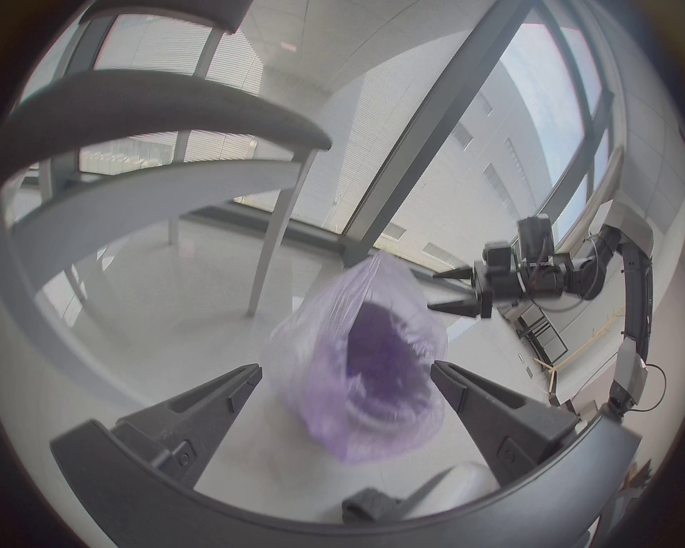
Find the difference in distance from the camera, the spot at (278, 302) versus the spot at (177, 331).
21.1 centimetres
Need the farther of the spot at (325, 217) and the spot at (258, 117) from the camera.
the spot at (325, 217)
Estimate depth: the spot at (253, 307).
42.6 centimetres
For this image, determine the depth of the spot at (217, 260).
50.7 centimetres
Report the depth value at the spot at (285, 277).
60.9 centimetres
Not the pixel distance, the real one: how far is the spot at (253, 307) from the spot at (278, 302)?
10.5 centimetres
